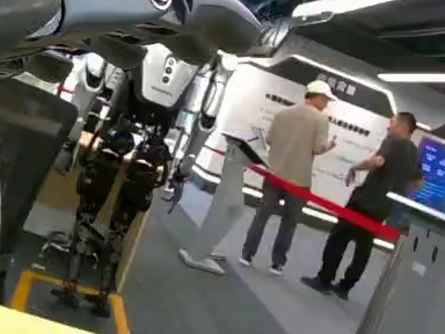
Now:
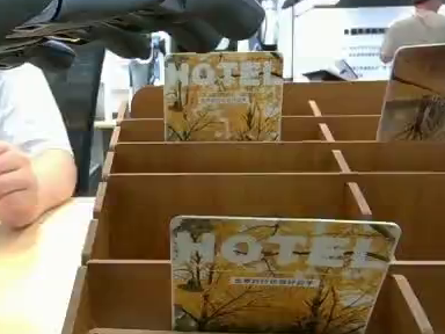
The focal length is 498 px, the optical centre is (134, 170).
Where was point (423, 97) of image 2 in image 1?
out of view
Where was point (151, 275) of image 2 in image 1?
out of view
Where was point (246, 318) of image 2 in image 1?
out of view
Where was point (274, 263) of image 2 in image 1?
out of view
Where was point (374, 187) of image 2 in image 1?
out of view
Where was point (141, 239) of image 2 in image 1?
out of view
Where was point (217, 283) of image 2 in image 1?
out of view
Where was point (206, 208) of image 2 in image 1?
out of view
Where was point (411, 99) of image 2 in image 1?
out of view
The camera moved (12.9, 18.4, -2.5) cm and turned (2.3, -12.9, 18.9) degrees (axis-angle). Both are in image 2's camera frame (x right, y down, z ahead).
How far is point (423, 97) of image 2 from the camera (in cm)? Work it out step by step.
Match in image 1: out of view, so can't triangulate
Depth by eye ~ 16.9 cm
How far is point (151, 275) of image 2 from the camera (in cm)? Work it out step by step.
Match in image 1: out of view, so can't triangulate
Depth by eye ~ 13.4 cm
